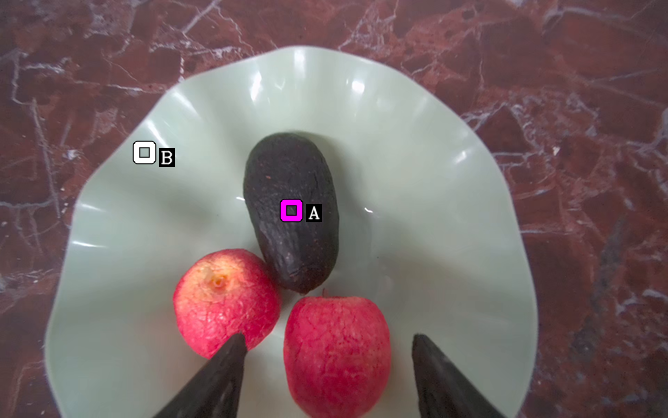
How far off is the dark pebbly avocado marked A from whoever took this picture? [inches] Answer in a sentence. The camera is 4.9 inches from the dark pebbly avocado marked A.
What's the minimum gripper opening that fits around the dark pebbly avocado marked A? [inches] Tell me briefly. Close to 1.9 inches.
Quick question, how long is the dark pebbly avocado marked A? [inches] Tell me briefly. 3.4 inches or so.
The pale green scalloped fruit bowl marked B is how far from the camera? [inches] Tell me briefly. Close to 5.7 inches.
